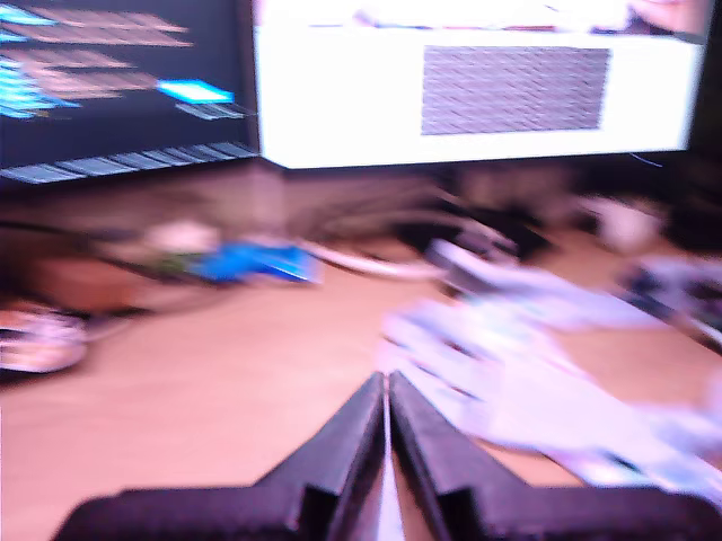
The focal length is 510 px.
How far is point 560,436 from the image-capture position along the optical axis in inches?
12.69

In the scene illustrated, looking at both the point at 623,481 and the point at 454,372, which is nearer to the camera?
the point at 623,481

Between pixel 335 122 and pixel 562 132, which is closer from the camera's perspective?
pixel 335 122

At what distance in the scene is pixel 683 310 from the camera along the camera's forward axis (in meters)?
0.50

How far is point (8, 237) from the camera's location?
50.5cm

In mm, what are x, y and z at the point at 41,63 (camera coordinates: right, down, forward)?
(-265, -173, 414)

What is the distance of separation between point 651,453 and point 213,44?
0.51 meters

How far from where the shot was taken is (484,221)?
0.74 meters

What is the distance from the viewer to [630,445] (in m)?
0.32

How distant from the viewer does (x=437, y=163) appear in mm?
620

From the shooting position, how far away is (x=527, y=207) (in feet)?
2.63

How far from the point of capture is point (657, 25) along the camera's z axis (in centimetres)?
62.4

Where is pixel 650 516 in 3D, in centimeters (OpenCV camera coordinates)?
(2.9, 2.5, 5.3)

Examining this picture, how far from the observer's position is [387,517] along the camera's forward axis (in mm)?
280

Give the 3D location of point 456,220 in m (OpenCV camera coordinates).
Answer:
(0.126, -0.081, 0.735)

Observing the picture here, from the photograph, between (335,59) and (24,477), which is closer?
(24,477)

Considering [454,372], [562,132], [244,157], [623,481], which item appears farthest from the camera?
[562,132]

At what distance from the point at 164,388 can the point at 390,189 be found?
0.45 meters

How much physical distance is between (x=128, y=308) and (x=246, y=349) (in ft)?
0.49

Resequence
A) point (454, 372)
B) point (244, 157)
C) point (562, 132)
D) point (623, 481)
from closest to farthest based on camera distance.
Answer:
1. point (623, 481)
2. point (454, 372)
3. point (244, 157)
4. point (562, 132)

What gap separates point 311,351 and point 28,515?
0.22 metres

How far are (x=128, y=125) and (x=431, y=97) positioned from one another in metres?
0.32

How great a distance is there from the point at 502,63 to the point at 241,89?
299 mm
